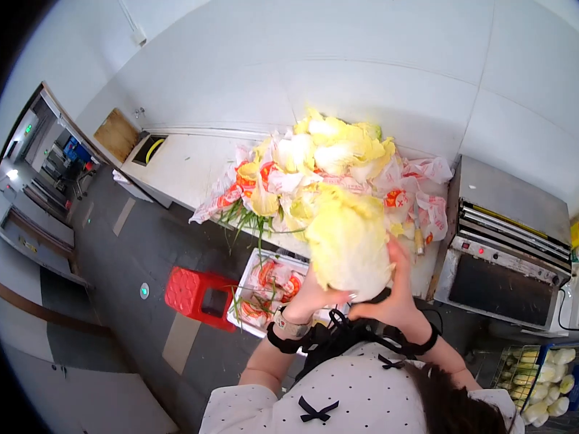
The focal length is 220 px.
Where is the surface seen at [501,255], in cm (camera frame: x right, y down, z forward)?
(57.2, 10.5, 39.0)

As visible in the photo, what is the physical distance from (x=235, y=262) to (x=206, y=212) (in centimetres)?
99.8

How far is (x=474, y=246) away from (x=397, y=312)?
0.389m

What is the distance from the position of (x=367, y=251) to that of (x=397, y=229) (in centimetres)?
47.7

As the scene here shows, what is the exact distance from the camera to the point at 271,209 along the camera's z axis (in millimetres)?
796

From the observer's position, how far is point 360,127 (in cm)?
63.9

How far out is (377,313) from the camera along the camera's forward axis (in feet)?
0.842

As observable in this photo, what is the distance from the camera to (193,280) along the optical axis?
121.3 centimetres

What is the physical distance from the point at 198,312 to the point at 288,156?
107.9 cm

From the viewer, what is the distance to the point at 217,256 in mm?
1895

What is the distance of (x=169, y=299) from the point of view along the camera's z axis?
4.078 ft

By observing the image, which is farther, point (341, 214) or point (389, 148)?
point (389, 148)

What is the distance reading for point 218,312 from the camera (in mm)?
1572

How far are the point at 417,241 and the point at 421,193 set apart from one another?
172 millimetres

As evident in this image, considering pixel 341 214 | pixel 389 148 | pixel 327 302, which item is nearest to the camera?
pixel 341 214

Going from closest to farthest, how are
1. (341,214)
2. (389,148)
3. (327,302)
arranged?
(341,214) → (327,302) → (389,148)

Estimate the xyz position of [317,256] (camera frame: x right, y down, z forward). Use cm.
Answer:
(2.7, 4.0, 22.0)

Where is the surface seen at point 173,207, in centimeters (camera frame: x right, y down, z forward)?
(-126.3, -10.2, 216.5)

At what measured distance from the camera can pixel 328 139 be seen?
641 mm

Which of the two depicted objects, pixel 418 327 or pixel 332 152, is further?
pixel 332 152

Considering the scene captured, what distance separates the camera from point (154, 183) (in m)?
1.239

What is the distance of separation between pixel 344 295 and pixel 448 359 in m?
0.242
